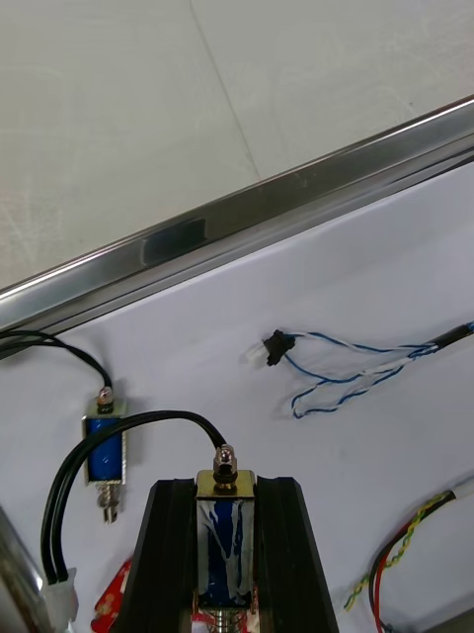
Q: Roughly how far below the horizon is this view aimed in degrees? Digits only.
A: 78
